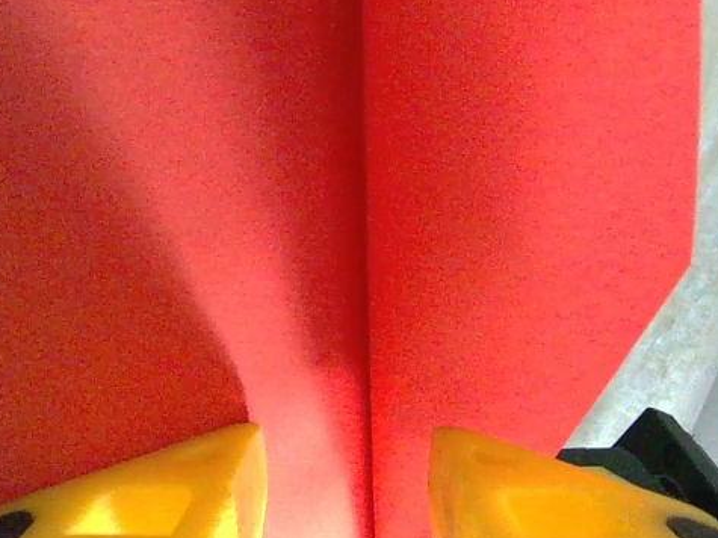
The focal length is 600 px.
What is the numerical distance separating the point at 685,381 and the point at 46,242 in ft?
1.452

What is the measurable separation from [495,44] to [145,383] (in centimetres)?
6.9

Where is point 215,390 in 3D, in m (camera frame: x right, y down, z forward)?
(-0.020, 0.017, 0.084)

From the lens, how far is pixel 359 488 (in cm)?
12.3

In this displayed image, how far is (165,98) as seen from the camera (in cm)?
6.3

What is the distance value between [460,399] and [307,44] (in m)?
0.068

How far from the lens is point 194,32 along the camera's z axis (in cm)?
6.3

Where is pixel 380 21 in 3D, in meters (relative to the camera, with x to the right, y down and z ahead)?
(0.003, -0.036, 0.084)

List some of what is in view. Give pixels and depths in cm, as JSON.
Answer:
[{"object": "paper", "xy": [322, 141], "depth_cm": 8.3}]

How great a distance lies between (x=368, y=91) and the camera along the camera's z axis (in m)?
0.088

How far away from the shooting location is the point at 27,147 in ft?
0.179

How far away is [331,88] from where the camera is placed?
81 millimetres

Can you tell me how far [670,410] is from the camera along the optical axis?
405mm

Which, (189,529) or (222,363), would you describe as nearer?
(189,529)

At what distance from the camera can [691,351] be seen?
38.5 cm

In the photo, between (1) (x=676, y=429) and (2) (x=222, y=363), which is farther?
(1) (x=676, y=429)

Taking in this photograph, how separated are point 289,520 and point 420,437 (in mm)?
28

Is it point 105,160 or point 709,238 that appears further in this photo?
point 709,238
